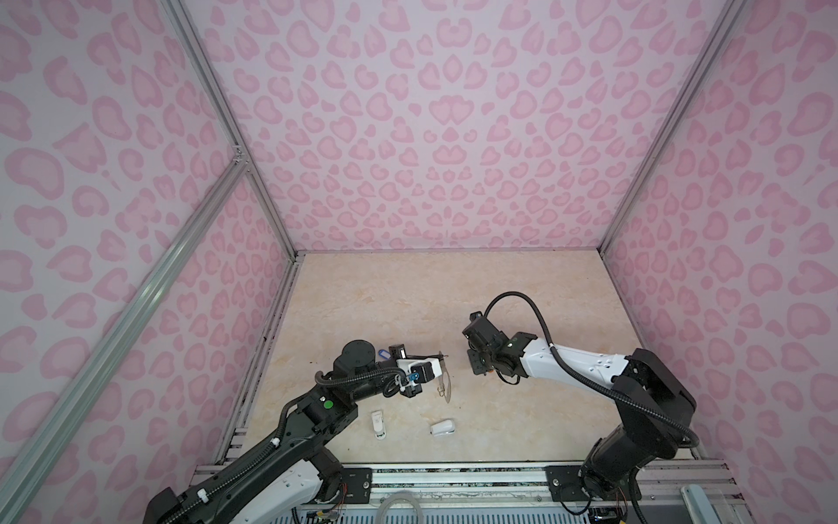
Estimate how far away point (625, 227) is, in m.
1.13
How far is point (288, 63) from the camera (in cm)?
79.3
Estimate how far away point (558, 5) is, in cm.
72.1
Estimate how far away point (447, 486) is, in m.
0.76
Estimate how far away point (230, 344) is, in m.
0.92
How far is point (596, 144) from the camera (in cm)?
94.6
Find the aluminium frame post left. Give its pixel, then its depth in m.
(198, 50), 0.740 m
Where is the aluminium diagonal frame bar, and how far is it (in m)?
(151, 280), 0.637 m
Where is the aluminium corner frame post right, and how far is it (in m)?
(733, 8), 0.692 m
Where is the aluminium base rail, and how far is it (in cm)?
(442, 485), 76.3 cm
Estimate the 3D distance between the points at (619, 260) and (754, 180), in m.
0.51
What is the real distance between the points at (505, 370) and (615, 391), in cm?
22.0
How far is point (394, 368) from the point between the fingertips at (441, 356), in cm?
11.7
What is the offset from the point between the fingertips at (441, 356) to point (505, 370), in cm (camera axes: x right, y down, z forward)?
12.5, 1.8, -5.0
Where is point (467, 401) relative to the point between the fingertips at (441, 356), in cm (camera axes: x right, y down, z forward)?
7.5, 16.5, 18.2
